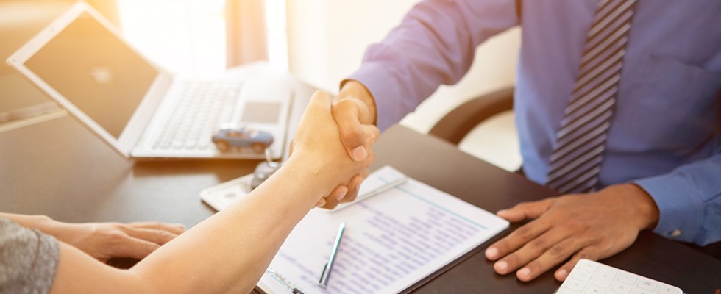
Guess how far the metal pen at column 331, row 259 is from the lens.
About 112.3 centimetres.
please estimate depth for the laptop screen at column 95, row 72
Approximately 148.5 centimetres.
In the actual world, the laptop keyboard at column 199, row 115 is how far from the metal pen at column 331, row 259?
Straight line: 58.3 centimetres.
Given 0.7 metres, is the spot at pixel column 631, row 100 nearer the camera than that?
no
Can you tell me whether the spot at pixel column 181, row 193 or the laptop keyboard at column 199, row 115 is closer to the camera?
Going with the spot at pixel column 181, row 193.
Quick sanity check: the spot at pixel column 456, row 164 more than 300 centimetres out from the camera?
no
